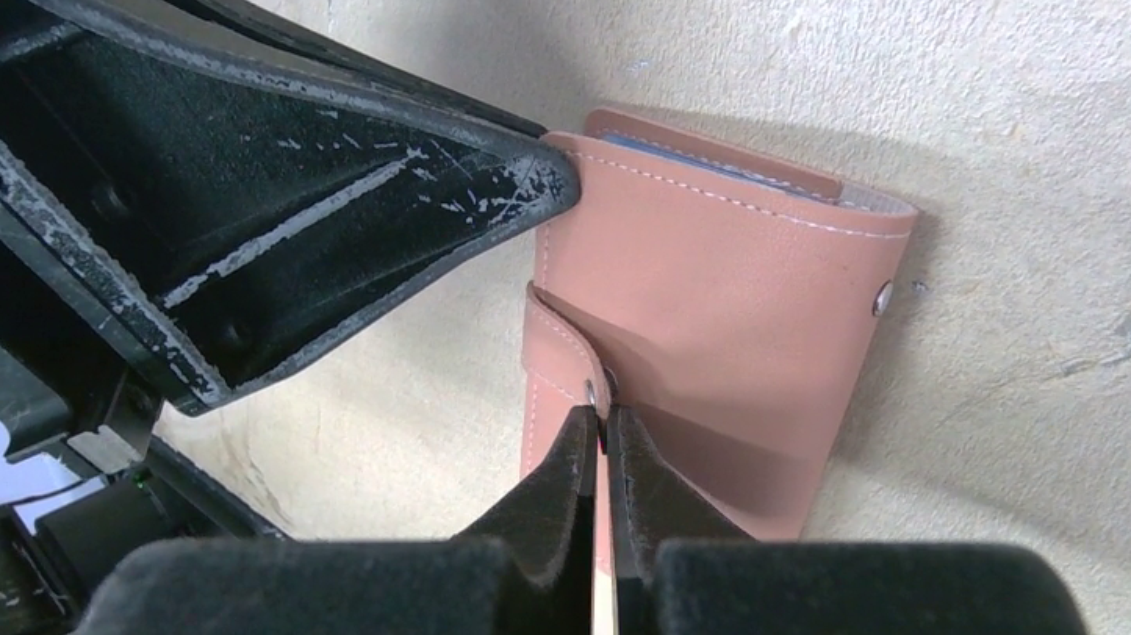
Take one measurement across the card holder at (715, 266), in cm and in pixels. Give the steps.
Actual size ≈ 7.4 cm
Edge pixels: (533, 280), (856, 375)
Apparent size = √((856 - 533)² + (375 - 280)²) = 337 px
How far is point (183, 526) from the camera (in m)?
0.409
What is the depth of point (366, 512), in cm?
29.7
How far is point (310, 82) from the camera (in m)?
0.109
